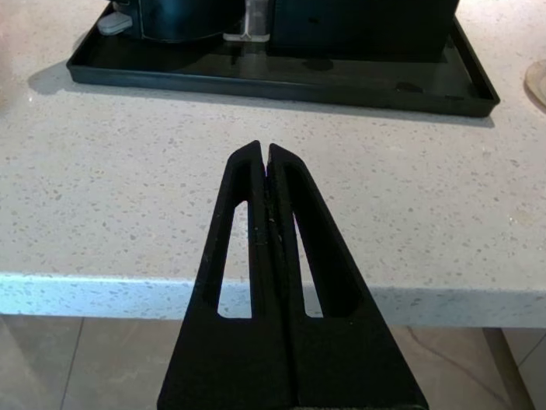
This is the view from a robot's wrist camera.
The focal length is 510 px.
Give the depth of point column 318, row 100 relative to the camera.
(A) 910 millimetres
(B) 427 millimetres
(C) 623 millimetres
B
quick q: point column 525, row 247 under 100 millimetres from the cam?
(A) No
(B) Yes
A
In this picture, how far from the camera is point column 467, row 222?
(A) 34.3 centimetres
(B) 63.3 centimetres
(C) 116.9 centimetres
A
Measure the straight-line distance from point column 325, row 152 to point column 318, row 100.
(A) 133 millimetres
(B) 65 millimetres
B
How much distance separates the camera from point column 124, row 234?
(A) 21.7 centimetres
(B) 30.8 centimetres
B
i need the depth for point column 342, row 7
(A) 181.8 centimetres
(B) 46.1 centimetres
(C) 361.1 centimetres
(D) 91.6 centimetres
B
